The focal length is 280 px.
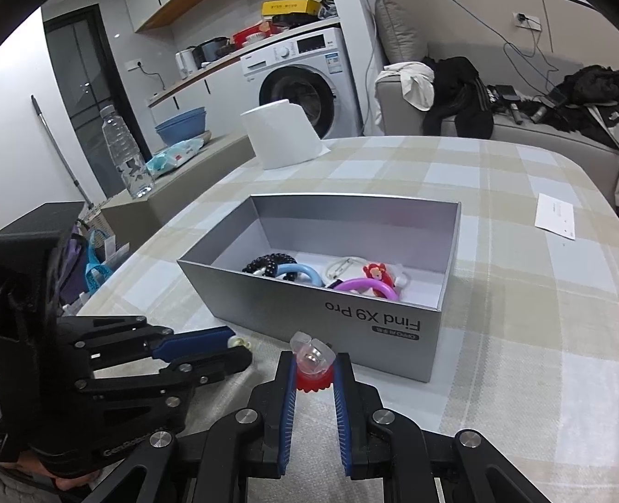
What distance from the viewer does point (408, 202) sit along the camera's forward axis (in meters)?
0.19

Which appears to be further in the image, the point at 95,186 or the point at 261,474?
the point at 95,186

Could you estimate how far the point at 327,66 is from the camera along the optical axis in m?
1.19

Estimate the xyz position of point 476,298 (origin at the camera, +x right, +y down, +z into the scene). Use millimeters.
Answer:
(121, 31, 179)

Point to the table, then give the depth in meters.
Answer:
(538, 290), 0.165 meters

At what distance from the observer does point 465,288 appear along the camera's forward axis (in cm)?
18.9

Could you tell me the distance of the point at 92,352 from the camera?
0.423ft

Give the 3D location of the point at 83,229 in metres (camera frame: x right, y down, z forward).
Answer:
(-0.958, -0.129, 0.927)

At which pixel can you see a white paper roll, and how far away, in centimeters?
[282,133], 48.5 centimeters

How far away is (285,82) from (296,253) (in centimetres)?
140.5

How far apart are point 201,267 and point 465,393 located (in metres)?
0.18

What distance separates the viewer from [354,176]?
398 mm

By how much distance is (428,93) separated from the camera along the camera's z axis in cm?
92.7

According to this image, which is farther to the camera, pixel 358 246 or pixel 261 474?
pixel 358 246

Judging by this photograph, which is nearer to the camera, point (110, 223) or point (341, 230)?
point (341, 230)

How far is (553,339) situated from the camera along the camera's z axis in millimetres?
131

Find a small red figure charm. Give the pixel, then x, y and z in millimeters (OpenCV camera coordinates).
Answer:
[377, 272], at (48, 14, 197)

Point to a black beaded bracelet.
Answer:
(268, 263)

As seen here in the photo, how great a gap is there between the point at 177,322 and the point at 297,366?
0.17m

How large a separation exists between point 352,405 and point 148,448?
2.47 inches

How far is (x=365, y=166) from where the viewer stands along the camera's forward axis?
1.393 feet
